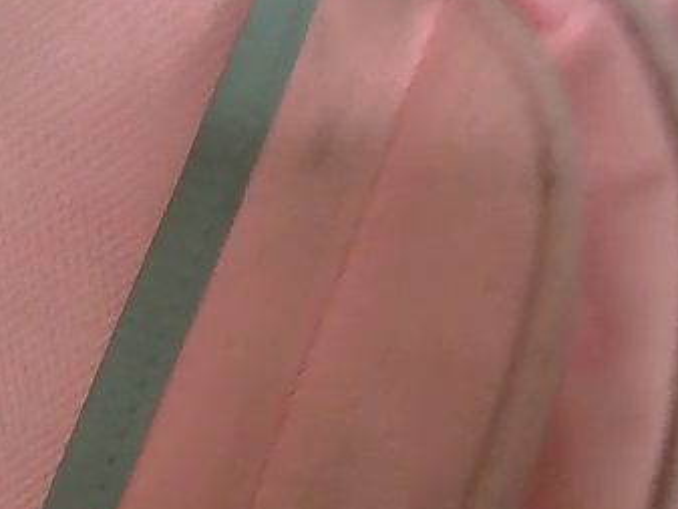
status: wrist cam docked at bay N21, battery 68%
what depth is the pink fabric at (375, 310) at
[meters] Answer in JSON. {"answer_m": 0.119}
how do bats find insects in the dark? Most use echolocation, listening for echoes of their own calls.
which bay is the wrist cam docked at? bay N21
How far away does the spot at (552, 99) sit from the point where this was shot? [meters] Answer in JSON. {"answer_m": 0.125}
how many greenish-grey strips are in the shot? just one
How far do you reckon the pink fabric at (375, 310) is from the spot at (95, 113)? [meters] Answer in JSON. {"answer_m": 0.054}
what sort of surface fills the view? pink fabric, seen close up
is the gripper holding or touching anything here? Can't tell, no gripper is visible in the frame.
